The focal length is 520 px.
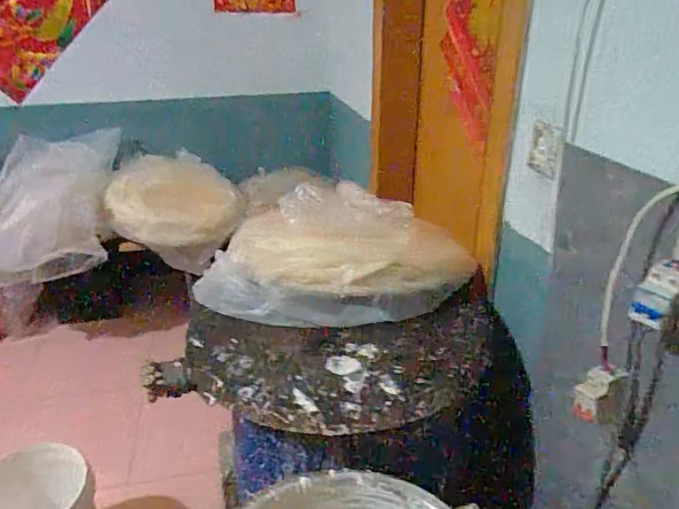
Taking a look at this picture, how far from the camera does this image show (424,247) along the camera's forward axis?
3.692 ft

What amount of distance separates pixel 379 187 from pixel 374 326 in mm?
342

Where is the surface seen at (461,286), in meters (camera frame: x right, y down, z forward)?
(0.253, 0.067, 1.075)

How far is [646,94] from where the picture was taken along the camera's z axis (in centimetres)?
78.9

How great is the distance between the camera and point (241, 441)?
41.65 inches

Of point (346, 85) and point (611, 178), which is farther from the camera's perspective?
point (346, 85)

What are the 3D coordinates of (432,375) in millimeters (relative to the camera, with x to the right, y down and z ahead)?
(168, 219, 938)

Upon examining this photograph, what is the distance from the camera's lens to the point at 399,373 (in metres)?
0.938

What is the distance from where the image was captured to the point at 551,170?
94.1 centimetres

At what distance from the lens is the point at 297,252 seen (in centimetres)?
112.8

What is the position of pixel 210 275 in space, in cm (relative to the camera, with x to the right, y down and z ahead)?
(-30.2, 4.9, 120.9)

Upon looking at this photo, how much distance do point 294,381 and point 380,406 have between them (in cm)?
16.1

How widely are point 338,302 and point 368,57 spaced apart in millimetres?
481

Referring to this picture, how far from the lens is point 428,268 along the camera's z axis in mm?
1097

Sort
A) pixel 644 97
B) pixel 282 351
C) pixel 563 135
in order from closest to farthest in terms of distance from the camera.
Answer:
pixel 644 97 → pixel 563 135 → pixel 282 351

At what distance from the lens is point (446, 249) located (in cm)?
111.7

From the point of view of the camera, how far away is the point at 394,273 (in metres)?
1.101

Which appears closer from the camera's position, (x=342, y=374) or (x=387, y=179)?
(x=342, y=374)

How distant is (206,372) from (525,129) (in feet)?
2.459

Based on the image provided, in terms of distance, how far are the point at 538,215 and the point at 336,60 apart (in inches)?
18.76

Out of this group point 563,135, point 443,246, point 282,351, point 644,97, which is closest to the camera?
point 644,97

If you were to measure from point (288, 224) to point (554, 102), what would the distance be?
60.5 centimetres
